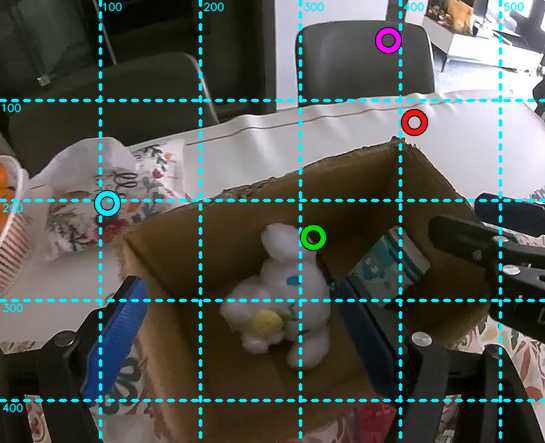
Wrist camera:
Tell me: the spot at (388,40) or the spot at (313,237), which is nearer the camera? the spot at (313,237)
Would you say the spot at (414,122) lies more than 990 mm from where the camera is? no
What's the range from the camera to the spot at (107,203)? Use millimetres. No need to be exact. 299 mm
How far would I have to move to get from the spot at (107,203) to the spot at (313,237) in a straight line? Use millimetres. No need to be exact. 231 mm
